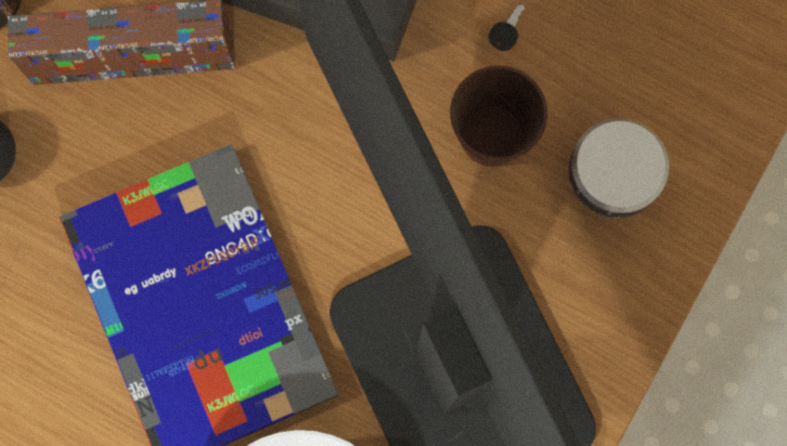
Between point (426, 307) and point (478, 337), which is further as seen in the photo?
point (426, 307)

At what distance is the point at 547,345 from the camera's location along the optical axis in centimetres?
126.0

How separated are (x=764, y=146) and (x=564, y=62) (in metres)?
0.194

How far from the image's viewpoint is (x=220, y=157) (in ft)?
4.192

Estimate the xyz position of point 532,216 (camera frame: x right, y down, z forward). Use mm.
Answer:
(124, -5, 1289)

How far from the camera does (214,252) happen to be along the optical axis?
1.263 m

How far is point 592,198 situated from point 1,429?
552mm

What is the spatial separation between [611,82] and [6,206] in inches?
21.85

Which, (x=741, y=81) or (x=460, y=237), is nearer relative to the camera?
(x=460, y=237)

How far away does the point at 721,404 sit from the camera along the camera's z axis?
6.309 ft

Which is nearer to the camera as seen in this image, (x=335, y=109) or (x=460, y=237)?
(x=460, y=237)

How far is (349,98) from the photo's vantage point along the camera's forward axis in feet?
3.500

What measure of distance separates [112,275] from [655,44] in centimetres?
52.9

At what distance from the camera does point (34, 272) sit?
1.280 metres

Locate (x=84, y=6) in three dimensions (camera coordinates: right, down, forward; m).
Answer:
(-0.282, -0.198, 1.323)

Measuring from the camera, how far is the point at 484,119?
1.301 meters

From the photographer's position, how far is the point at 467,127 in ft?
4.263

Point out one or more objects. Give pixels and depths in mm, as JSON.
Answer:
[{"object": "book", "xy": [198, 305], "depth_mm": 1255}, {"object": "key", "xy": [506, 32], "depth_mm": 1316}]
